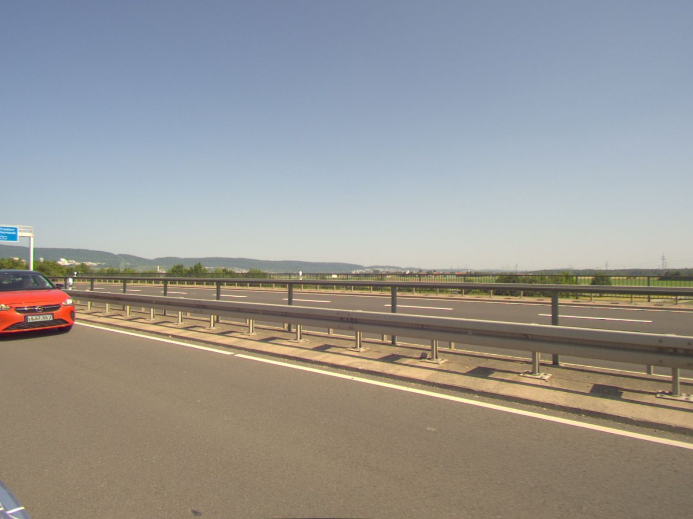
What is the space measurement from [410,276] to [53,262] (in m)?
72.7

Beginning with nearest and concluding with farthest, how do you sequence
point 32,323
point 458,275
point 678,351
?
point 678,351 < point 32,323 < point 458,275

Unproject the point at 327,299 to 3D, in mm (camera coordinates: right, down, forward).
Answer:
(-994, 2010, 22179)

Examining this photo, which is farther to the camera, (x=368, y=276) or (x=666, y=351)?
(x=368, y=276)

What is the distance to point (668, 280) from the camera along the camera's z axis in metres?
17.1

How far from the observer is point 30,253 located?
60674mm

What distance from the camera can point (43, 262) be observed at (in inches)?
2851

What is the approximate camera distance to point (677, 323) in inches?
489

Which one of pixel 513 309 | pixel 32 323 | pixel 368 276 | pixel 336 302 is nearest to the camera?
pixel 32 323

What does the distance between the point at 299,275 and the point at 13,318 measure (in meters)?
18.0

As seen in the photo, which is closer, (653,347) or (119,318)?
(653,347)

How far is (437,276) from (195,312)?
15917mm

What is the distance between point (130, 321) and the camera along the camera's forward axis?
10921 mm

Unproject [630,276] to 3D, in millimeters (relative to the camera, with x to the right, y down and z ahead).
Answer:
(11255, 667, 17834)

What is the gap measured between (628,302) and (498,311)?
17.9ft

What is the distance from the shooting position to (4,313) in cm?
999

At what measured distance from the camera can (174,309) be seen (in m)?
9.59

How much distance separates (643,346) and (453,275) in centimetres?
1795

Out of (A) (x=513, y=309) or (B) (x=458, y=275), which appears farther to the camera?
(B) (x=458, y=275)

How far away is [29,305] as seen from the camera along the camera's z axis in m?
10.3

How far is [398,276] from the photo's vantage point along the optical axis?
24.3m

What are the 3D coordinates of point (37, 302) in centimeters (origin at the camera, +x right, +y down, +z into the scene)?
(-792, 108, 1065)

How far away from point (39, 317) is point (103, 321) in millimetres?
1476
